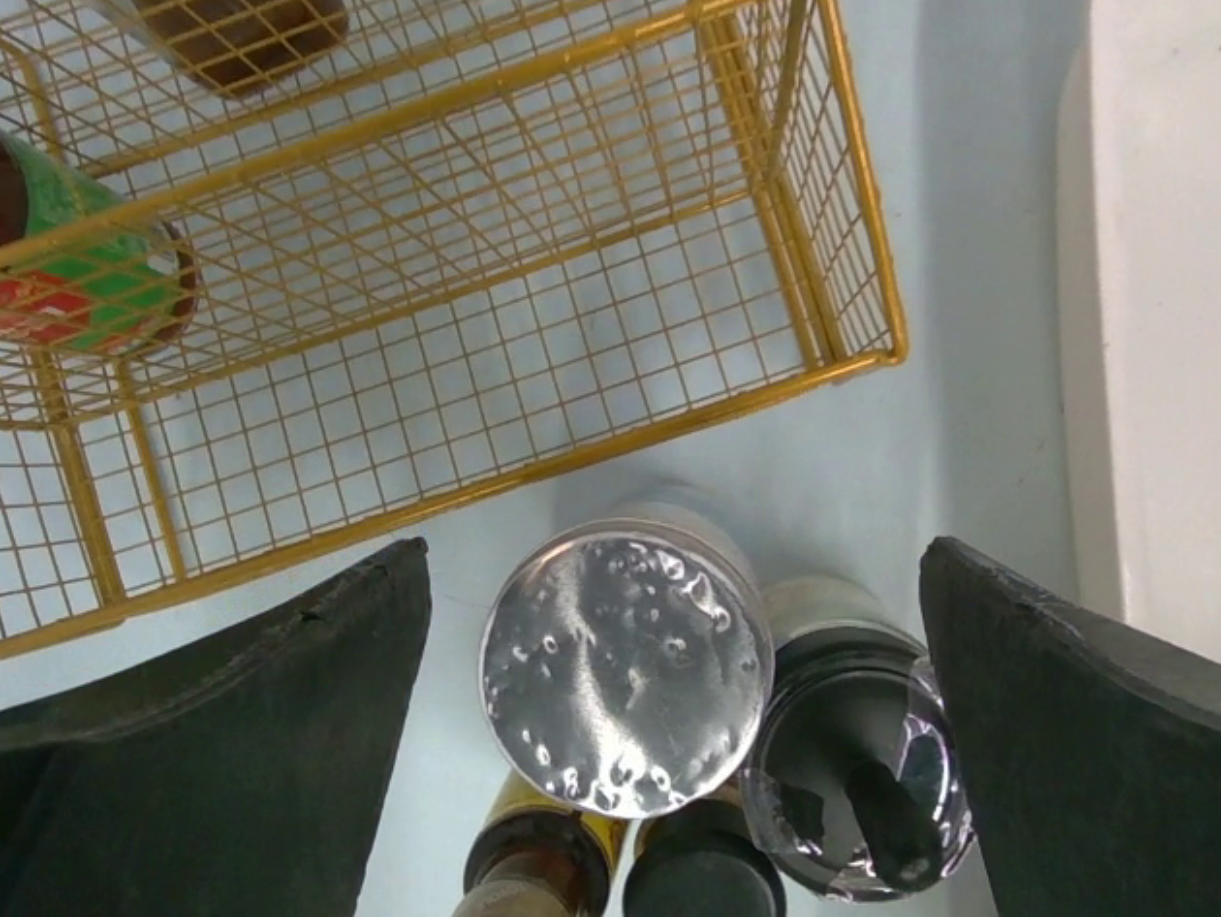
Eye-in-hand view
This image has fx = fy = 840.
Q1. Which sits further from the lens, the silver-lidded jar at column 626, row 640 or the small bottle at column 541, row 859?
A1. small bottle

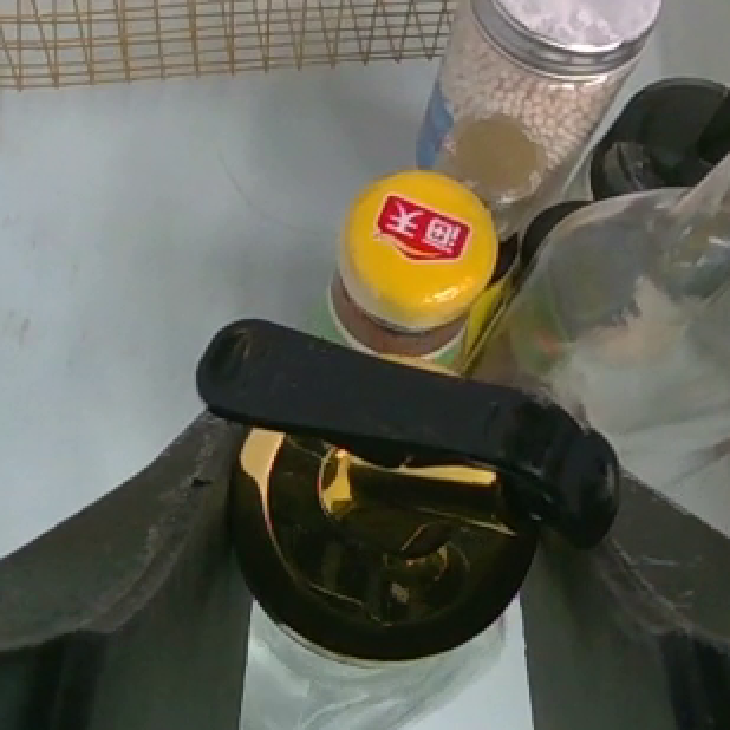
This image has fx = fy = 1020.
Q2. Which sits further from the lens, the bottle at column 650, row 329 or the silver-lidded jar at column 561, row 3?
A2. silver-lidded jar

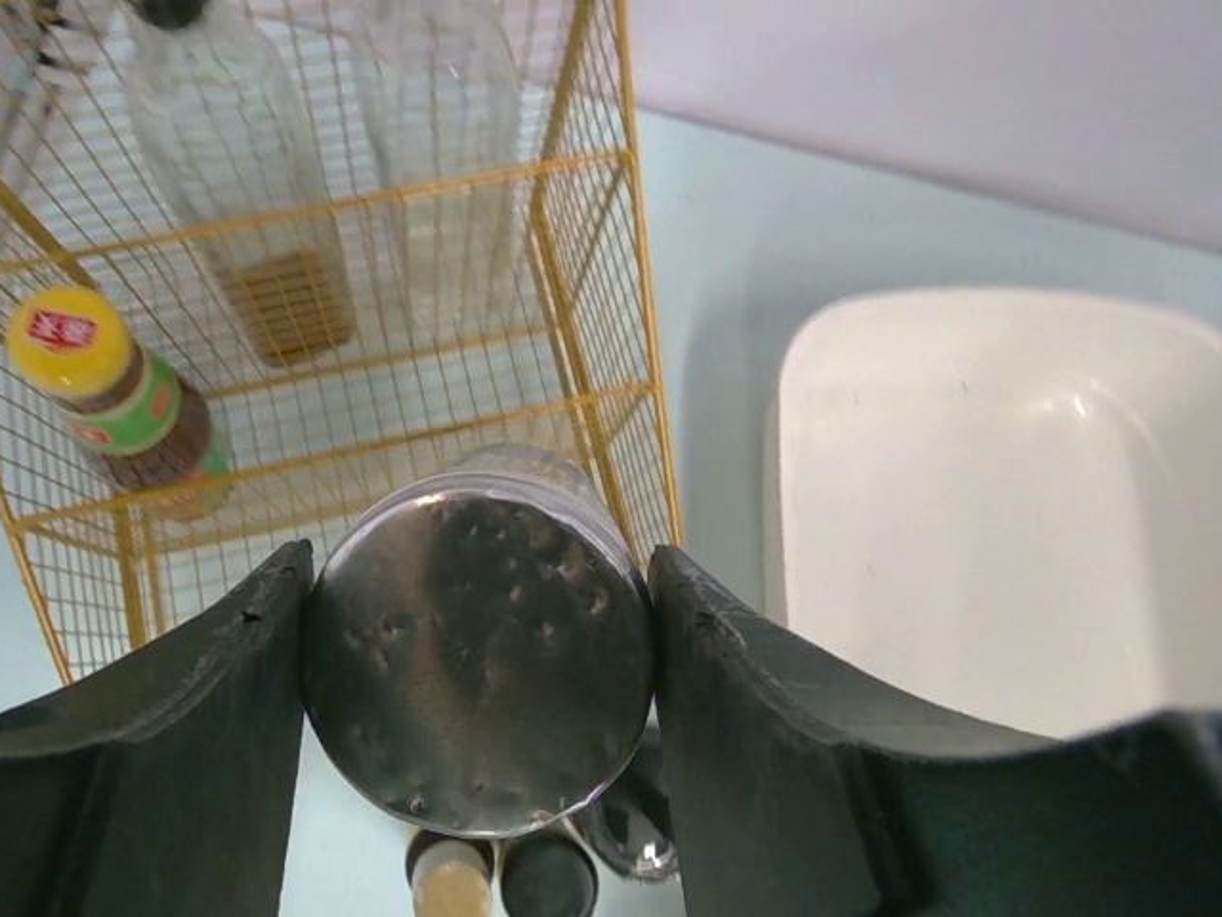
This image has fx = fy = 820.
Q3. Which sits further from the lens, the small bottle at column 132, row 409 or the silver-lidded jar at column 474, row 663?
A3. small bottle

